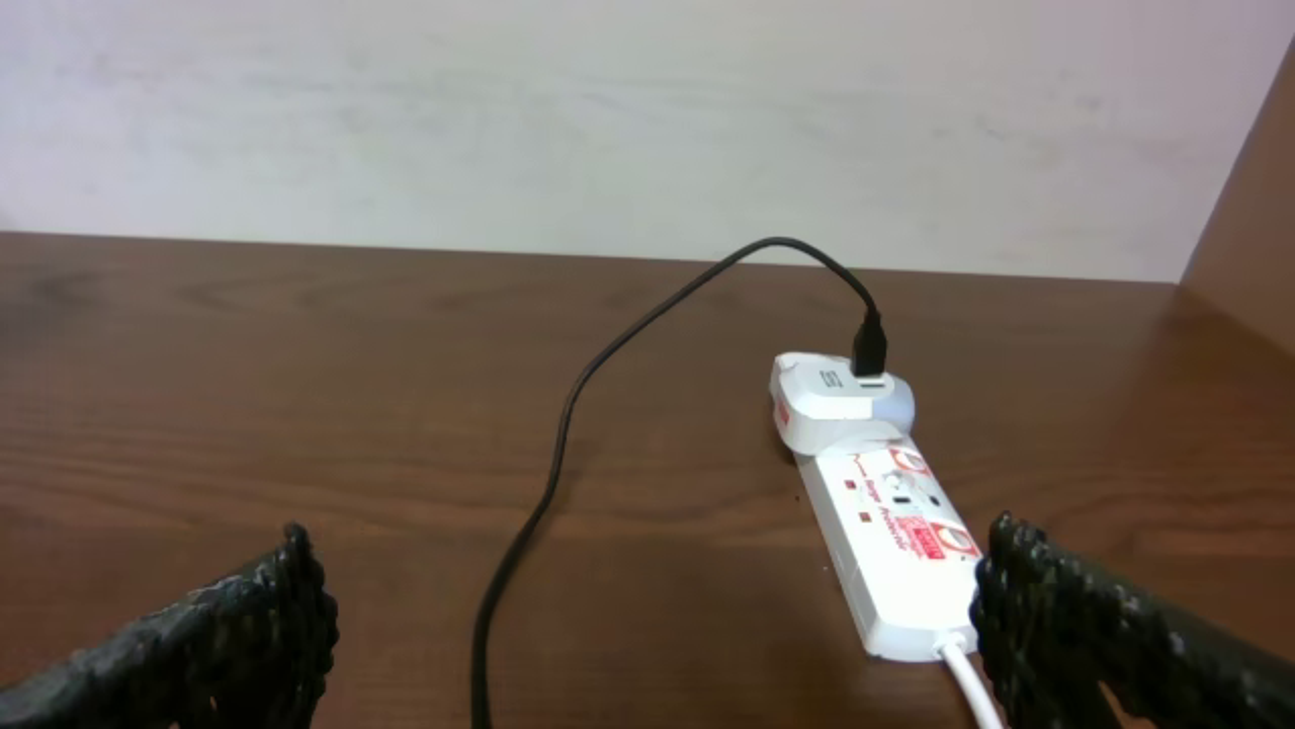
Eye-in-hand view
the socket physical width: 0.061 meters.
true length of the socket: 0.098 meters.
